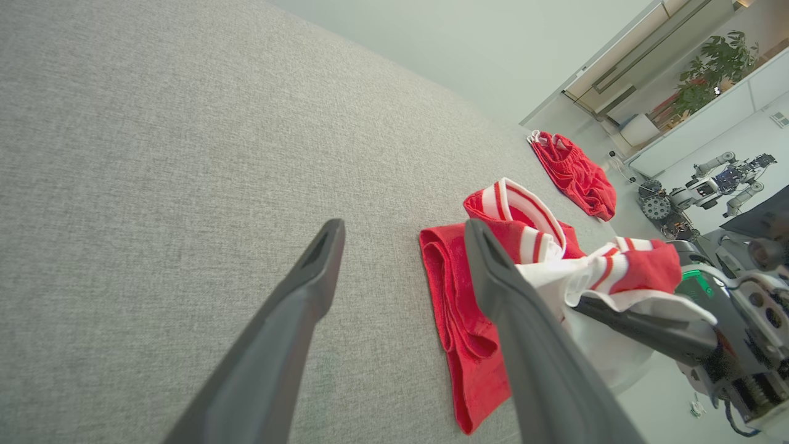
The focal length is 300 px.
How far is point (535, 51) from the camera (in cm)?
79.4
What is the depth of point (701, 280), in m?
0.190
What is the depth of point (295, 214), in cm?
18.7
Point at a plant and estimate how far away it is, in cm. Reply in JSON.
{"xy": [722, 68], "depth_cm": 294.0}
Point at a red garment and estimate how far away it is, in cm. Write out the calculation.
Pixel: (576, 174)
Opposite edges: (536, 137), (614, 210)
Span in pixels = sqrt((614 - 536)^2 + (210 - 137)^2) = 107 px
True span: about 18.5 cm
Depth = focal length * true span / span in pixels = 300 * 18.5 / 107 = 51.9 cm
